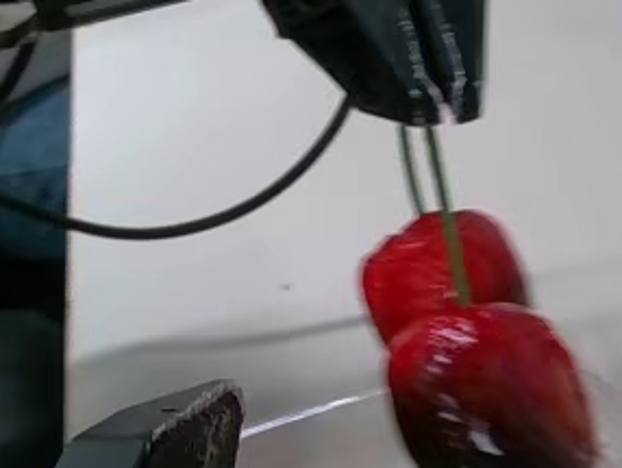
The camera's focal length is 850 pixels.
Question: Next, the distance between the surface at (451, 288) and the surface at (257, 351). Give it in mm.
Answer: about 253 mm

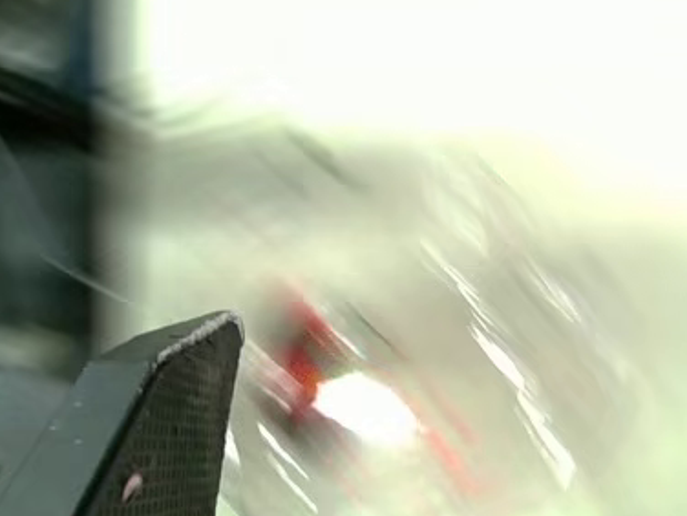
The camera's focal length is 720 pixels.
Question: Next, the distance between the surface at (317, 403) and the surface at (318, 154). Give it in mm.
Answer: about 163 mm

